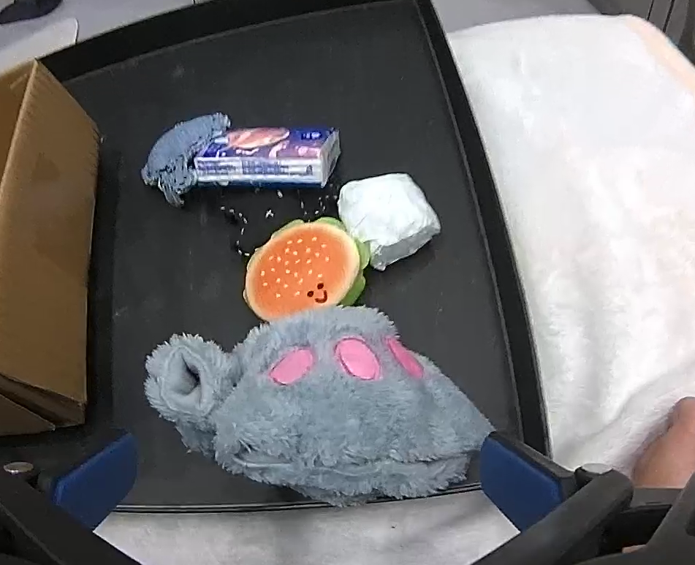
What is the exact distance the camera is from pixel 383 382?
192 millimetres

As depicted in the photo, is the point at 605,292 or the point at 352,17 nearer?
the point at 605,292

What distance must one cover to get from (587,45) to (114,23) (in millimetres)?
1226

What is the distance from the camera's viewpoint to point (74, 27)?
1176mm

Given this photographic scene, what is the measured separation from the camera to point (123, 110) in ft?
1.140

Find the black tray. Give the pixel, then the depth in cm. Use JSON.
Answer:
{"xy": [468, 130], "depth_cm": 28.1}

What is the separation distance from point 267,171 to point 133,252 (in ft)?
0.310

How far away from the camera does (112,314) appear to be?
10.89 inches

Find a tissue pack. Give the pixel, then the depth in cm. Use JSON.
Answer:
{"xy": [267, 157], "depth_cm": 26.3}

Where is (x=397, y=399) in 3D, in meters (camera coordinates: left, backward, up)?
(-0.018, -0.189, -0.041)

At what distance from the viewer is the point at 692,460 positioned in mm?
175

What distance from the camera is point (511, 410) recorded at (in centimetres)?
23.4

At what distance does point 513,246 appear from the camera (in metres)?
0.236

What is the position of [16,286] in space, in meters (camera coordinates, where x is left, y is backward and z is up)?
(0.145, -0.208, -0.001)

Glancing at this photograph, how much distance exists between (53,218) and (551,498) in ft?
0.829

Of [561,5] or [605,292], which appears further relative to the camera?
[561,5]

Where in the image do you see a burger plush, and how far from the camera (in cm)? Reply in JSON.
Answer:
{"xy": [303, 272], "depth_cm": 24.6}

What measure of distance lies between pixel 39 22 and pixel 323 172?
1482 millimetres

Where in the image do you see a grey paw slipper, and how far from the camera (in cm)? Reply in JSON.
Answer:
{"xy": [329, 408], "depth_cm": 17.7}

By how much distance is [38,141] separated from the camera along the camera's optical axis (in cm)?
23.9

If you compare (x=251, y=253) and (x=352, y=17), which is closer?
(x=251, y=253)
